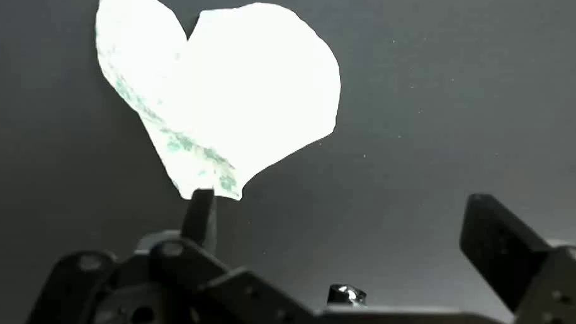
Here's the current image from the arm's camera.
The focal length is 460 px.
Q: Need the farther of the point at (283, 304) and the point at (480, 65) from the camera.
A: the point at (480, 65)
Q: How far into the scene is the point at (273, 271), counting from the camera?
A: 56.0 cm
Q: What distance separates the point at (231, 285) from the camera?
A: 9.4 cm
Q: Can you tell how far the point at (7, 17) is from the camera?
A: 38.9 cm
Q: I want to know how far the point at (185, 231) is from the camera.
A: 12.8 cm
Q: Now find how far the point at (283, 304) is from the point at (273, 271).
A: 48.2 cm
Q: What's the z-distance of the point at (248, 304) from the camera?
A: 8.9 cm
